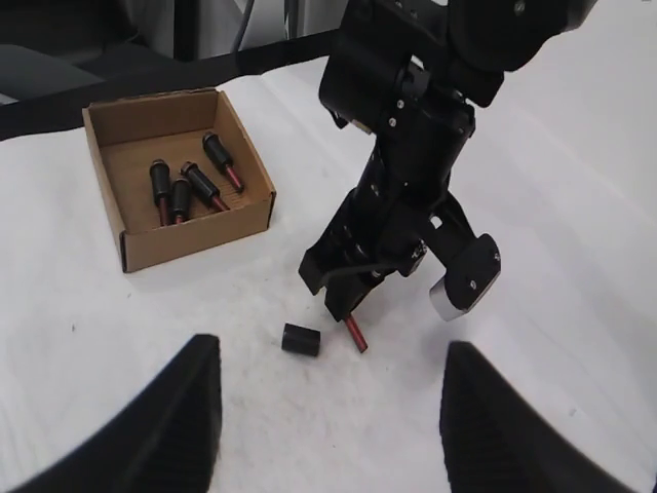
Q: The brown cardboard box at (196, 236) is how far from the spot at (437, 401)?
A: 22.5cm
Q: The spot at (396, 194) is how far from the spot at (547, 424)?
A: 20.9cm
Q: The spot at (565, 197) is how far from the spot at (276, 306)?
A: 38.2cm
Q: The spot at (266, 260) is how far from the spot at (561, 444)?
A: 36.5cm
